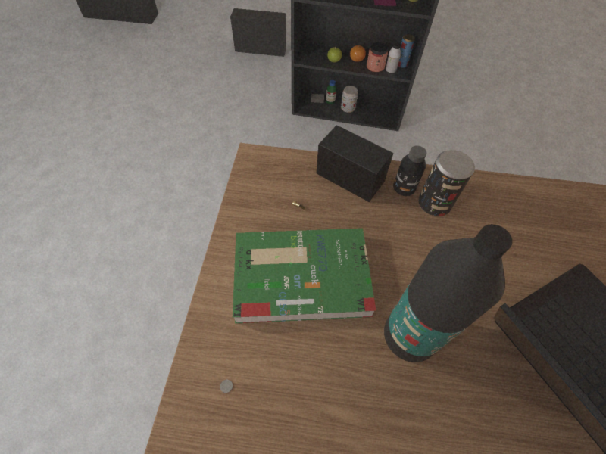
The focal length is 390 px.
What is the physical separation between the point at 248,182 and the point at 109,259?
3.379 ft

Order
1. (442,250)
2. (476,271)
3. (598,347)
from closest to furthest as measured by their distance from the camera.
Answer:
(476,271) < (442,250) < (598,347)

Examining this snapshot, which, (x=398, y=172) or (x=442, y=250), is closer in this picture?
(x=442, y=250)

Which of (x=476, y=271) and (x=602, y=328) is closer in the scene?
(x=476, y=271)

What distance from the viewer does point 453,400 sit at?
57.4 cm

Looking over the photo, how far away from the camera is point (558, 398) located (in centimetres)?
57.7

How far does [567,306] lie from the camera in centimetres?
64.4

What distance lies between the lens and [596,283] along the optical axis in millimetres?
668

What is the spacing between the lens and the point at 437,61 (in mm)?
2270

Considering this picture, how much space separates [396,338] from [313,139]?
1.475 m

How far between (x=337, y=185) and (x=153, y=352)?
0.976 meters

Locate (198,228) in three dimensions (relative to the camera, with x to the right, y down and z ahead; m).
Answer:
(-0.439, 0.008, 1.626)

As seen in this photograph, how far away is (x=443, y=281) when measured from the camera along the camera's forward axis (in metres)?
0.407

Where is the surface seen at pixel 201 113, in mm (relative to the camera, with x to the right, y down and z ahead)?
(-524, -587, 1996)

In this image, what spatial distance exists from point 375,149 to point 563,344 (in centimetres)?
44.6

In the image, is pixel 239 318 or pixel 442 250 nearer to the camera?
pixel 442 250

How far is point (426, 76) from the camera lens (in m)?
2.194

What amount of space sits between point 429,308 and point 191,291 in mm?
1190

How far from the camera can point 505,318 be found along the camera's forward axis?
49.6cm

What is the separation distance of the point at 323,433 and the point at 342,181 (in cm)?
44.5

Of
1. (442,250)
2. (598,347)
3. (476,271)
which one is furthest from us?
(598,347)

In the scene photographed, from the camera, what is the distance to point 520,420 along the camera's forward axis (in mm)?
562

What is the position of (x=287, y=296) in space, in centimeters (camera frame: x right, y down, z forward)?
(-2.5, 11.2, 62.4)
